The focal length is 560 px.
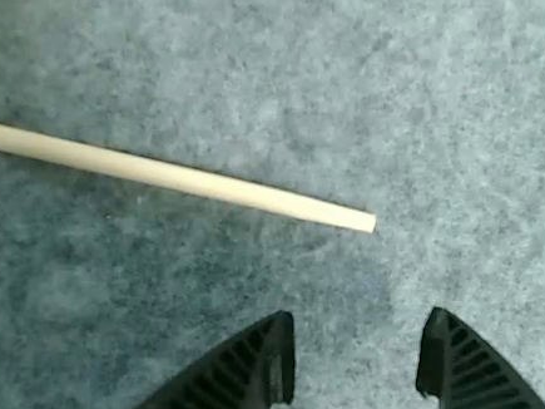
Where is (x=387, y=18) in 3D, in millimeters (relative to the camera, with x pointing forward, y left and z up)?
(147, -30, 49)

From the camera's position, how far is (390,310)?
0.14m

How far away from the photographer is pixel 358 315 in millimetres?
137

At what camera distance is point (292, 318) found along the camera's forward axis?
0.419 feet

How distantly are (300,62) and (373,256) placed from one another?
0.172 ft

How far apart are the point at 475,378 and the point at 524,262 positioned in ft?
0.18

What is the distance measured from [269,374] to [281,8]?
0.09 m

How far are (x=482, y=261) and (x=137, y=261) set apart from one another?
0.09 m

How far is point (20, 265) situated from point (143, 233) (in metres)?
0.03

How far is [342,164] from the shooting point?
5.57 inches

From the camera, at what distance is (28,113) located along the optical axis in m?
0.14

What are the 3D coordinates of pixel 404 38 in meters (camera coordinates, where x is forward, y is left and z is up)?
(0.147, -0.034, 0.044)

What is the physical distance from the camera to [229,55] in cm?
14.3

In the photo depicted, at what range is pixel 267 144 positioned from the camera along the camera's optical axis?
0.14m

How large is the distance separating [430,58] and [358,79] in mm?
20

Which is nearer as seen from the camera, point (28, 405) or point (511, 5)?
point (28, 405)

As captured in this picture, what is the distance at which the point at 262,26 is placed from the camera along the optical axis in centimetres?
14.5

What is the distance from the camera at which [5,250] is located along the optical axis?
134 millimetres

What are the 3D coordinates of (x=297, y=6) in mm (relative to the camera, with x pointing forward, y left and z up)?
(146, -7, 50)
